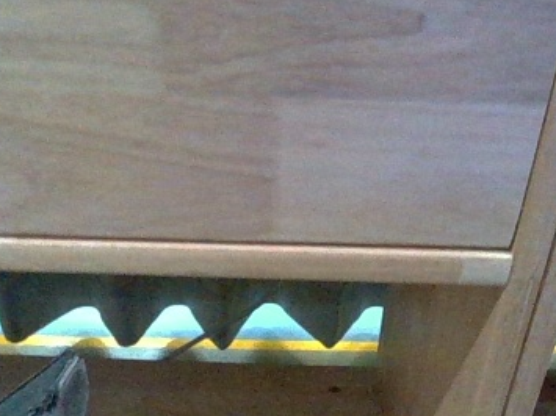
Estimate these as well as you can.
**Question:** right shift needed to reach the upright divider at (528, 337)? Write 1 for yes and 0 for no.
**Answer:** 1

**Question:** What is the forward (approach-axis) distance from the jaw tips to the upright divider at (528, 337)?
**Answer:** Counting only the direction the gripper points, the upright divider at (528, 337) is ahead of the jaw tips by 19 centimeters.

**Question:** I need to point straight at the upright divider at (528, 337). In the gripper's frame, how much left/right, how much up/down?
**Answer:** The in-plane displacement from the gripper axis to the upright divider at (528, 337) amounts to 13 centimeters to the right and 14 centimeters down.

